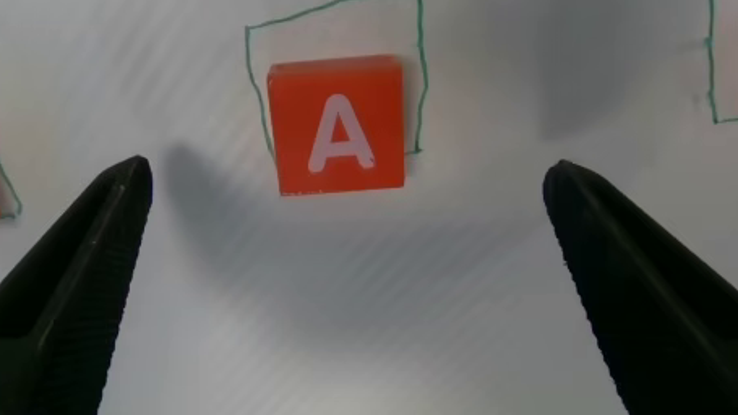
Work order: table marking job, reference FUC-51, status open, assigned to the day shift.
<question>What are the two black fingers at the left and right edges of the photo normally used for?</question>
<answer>They are used for gripping and holding objects.</answer>
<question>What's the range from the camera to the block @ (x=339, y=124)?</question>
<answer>approximately 11.7 cm</answer>
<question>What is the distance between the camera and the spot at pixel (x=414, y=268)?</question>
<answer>approximately 15.2 cm</answer>
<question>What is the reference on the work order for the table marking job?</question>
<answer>FUC-51</answer>
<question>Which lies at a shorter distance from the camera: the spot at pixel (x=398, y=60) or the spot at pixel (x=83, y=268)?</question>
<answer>the spot at pixel (x=83, y=268)</answer>
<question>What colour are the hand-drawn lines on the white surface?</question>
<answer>The hand-drawn lines are green.</answer>
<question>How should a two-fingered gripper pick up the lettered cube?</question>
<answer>Grip it by two opposite sides.</answer>
